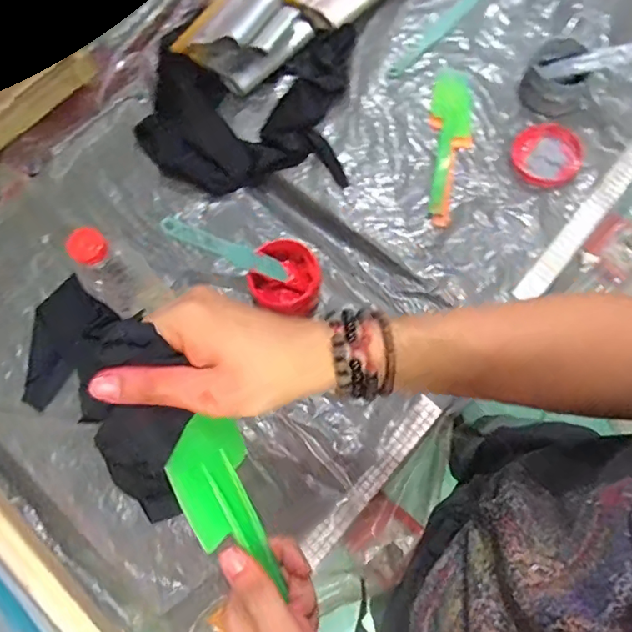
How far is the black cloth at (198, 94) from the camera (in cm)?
76.0
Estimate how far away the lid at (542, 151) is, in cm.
73.3
